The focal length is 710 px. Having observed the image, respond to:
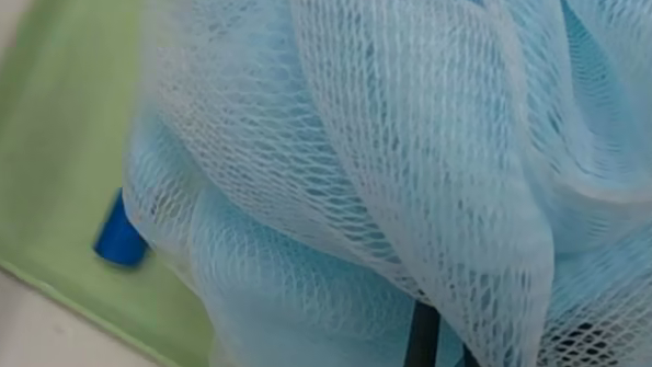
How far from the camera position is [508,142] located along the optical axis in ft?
0.356

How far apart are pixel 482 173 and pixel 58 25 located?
0.239 m

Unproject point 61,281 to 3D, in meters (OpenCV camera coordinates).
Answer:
(-0.098, 0.038, 0.282)

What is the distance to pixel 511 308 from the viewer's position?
4.37 inches

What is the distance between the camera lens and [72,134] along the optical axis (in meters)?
0.294

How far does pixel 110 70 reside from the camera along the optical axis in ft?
0.965

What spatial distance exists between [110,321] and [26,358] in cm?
4.3

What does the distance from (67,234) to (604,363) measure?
0.735 feet

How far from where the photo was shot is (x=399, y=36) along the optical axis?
0.112m

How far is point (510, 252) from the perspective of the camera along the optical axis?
10.9 centimetres

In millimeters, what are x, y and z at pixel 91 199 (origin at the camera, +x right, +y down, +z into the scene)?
(-87, 7, 287)

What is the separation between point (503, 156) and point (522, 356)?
0.110 feet

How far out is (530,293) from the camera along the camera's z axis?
11.0 centimetres

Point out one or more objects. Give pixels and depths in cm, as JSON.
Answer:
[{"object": "fluffy light-blue pouf", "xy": [503, 147], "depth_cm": 10.8}]

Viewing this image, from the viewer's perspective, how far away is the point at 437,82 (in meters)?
0.110
